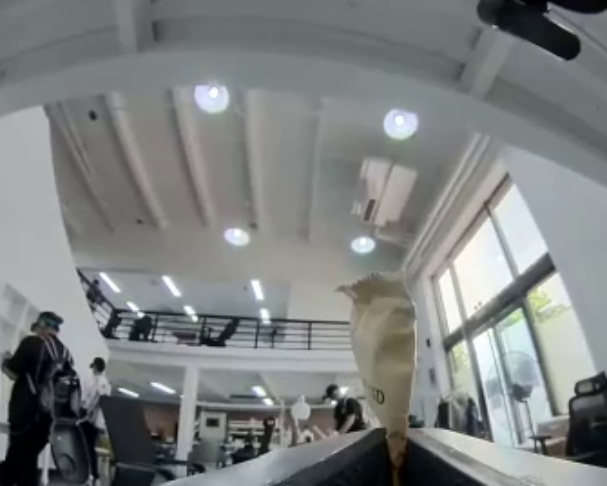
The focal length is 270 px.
Question: Is pixel column 446, row 89 nearer the camera than pixel column 151, row 243, or is it the reverse? Tell me briefly.
Answer: Pixel column 446, row 89, by the look of it.

Question: Is pixel column 517, row 338 nearer the camera than pixel column 254, row 127, or is it the reverse? Tell me briefly.
Answer: Pixel column 517, row 338, by the look of it.

Question: Is pixel column 528, row 187 nearer the camera than pixel column 593, row 296, or is it the reverse? Tell me briefly.
Answer: Pixel column 593, row 296, by the look of it.

Question: How far apart, point to point, are pixel column 336, row 46 and pixel column 517, row 338? Tell me briefly.
Answer: It's about 13.0 ft.

Question: Need depth of pixel column 336, row 46 from the camera. Tell me briefly.
Answer: I'd estimate 4.3 ft.

Question: Checking: how far is pixel column 593, row 296 from pixel column 151, row 243? Tell me briefly.
Answer: My estimate is 27.2 ft.

